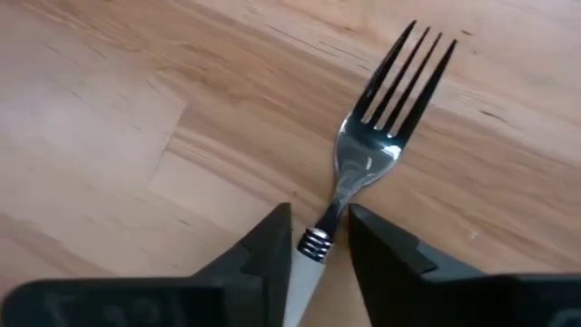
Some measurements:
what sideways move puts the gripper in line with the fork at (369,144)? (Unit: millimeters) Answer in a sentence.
It's 16 millimetres right.
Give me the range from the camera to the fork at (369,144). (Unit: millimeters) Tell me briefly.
108 millimetres, roughly.
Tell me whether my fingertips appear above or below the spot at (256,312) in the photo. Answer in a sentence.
In the photo, the fingertips are above the spot at (256,312).
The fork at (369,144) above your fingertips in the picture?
Yes.
